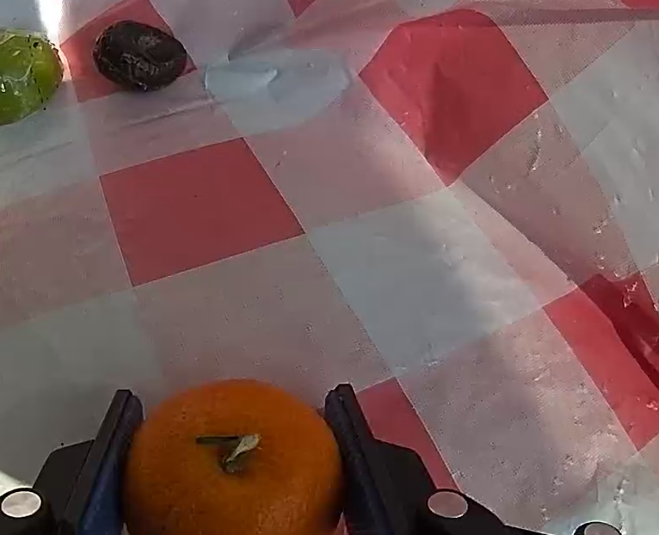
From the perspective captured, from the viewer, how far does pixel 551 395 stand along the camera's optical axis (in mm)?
140

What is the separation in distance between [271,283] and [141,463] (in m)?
0.08

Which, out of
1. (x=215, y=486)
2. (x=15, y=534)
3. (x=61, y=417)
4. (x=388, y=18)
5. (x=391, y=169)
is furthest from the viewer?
(x=391, y=169)

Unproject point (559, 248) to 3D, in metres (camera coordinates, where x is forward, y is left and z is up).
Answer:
(0.161, -0.075, 0.006)

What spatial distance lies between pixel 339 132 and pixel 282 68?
1.49 inches

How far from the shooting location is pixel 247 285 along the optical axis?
0.15 m

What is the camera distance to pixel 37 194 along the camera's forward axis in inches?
6.66

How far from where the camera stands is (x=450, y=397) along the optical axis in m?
0.14

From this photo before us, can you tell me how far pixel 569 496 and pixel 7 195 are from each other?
0.21 meters

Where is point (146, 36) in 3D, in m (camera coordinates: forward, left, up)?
(0.202, 0.075, 0.100)

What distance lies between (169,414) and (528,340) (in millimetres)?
107

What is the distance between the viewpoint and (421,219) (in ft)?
0.58

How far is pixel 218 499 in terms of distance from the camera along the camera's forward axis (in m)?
0.08

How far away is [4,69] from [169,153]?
0.09m

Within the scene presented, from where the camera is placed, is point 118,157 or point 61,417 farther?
point 118,157

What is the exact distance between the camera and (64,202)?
16.8cm

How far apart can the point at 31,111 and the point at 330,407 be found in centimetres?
18.5

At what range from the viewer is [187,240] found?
0.532 ft

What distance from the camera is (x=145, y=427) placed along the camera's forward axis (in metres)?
0.10

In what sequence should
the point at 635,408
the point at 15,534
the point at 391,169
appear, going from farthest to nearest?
the point at 391,169 > the point at 635,408 > the point at 15,534

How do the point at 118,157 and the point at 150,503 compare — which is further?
the point at 118,157

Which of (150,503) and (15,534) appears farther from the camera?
(150,503)

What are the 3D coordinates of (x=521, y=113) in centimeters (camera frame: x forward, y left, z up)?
(15.2, -6.1, 4.6)
